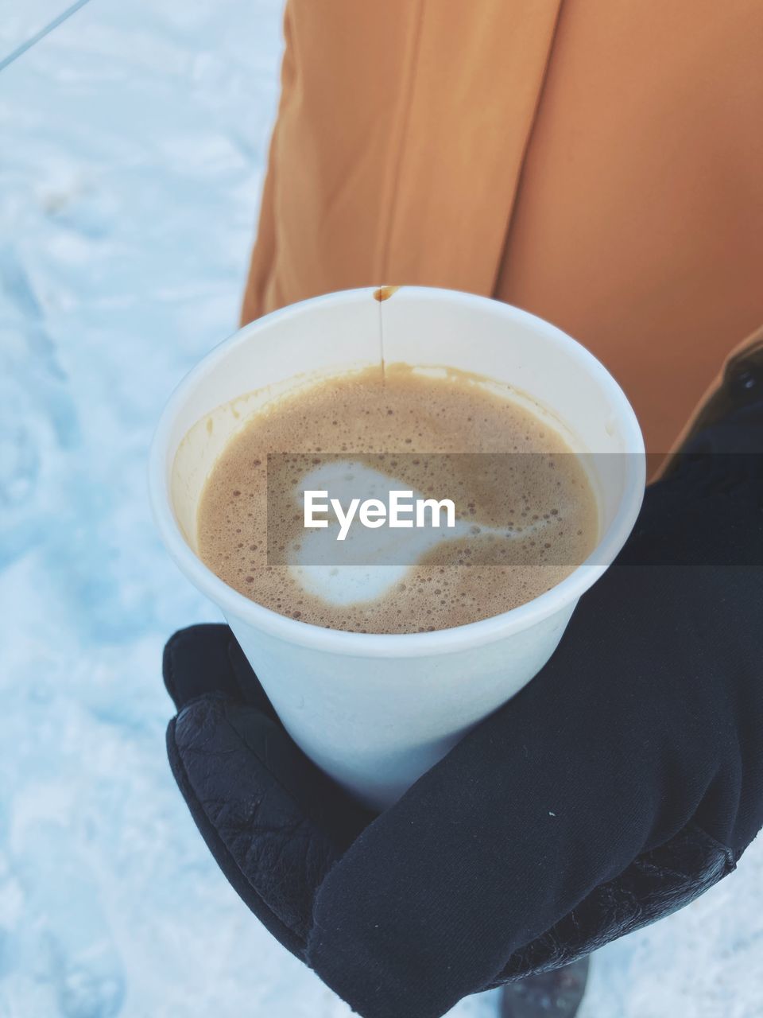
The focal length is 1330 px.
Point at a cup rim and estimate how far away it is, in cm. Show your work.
Position in the image: (396, 640)
Opposite edges: (152, 510), (641, 498)
Size in the image = √((641 − 152)² + (510 − 498)²) = 489 px
True size ≈ 8.6 cm
Distance from the camera = focal length × true size ÷ size in the image = 1330 × 8.6 ÷ 489 = 23.4 cm
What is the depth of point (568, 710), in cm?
27.0
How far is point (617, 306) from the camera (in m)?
0.31
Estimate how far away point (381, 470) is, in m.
0.28
